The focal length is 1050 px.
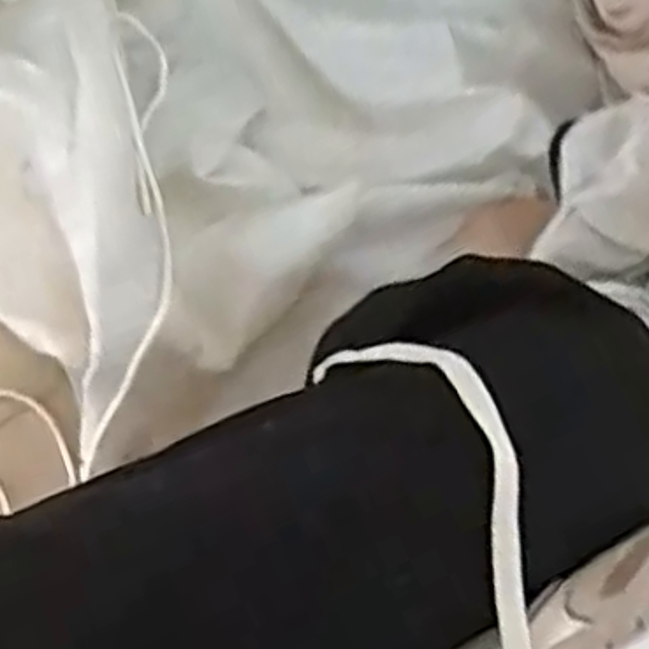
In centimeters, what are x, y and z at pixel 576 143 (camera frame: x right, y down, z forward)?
(17.9, -13.1, 76.2)

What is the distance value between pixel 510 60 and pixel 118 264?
1.246ft

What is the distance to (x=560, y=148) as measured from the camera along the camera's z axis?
2.522ft

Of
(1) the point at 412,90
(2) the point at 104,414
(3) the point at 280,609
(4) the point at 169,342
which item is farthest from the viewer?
(1) the point at 412,90

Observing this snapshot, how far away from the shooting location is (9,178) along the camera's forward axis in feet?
2.339

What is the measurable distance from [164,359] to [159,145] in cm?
17.4

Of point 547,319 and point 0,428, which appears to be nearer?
point 547,319

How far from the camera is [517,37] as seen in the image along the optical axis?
0.842m

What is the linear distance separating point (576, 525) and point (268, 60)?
50.3 cm

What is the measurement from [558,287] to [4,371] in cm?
48.3

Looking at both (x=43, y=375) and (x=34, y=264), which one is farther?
(x=43, y=375)

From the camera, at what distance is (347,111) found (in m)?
0.795

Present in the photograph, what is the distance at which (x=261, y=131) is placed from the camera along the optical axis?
0.778 m

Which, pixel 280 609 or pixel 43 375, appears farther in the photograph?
pixel 43 375

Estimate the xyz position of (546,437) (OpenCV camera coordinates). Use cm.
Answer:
(7.5, 3.8, 37.0)

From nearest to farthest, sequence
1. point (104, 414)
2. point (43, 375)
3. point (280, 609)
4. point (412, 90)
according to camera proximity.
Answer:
1. point (280, 609)
2. point (104, 414)
3. point (43, 375)
4. point (412, 90)

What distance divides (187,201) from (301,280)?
0.330 feet

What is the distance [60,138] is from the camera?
0.725m

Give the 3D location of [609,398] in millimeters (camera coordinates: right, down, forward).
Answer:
(95, 24, 365)

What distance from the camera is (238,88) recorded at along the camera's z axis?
0.768 meters

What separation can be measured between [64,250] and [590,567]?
42.5cm

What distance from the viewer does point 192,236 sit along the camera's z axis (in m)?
0.715

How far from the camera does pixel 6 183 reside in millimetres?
713
